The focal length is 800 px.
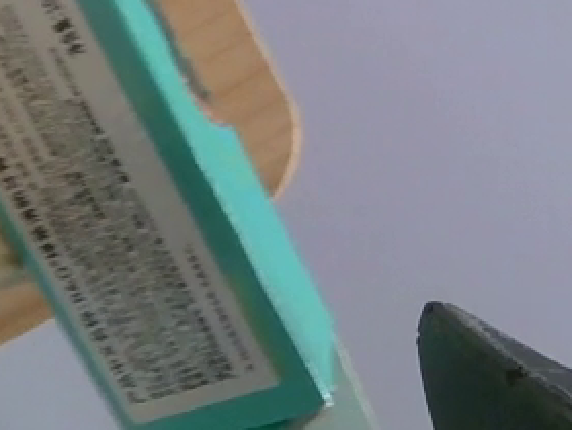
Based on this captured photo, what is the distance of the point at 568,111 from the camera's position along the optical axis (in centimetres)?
67.5

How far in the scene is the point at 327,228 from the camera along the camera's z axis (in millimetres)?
700

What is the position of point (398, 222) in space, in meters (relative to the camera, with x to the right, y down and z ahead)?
(0.093, 0.006, 0.693)

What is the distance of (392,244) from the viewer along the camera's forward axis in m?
0.693

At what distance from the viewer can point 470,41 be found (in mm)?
684

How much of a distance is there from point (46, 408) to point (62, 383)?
0.100 ft

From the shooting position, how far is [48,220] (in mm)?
157

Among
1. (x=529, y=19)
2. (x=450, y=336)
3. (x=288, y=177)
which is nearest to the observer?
(x=450, y=336)

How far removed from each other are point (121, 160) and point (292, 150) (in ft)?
0.587

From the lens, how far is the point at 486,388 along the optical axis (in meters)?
0.118

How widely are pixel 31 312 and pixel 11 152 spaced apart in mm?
209

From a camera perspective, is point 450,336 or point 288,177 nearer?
point 450,336

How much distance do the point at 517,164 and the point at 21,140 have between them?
580 millimetres

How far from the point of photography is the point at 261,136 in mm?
328

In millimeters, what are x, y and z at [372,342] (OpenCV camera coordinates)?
(72, 110, 697)

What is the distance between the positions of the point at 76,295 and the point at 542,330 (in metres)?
0.582

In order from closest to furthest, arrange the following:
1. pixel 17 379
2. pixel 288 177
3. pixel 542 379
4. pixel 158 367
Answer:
pixel 542 379 < pixel 158 367 < pixel 288 177 < pixel 17 379

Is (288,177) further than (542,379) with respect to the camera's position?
Yes

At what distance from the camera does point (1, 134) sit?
15.3 cm

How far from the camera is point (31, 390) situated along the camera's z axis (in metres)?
0.748

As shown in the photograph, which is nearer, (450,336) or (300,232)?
(450,336)

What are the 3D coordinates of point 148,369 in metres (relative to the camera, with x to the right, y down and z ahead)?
(-0.029, 0.032, 0.165)
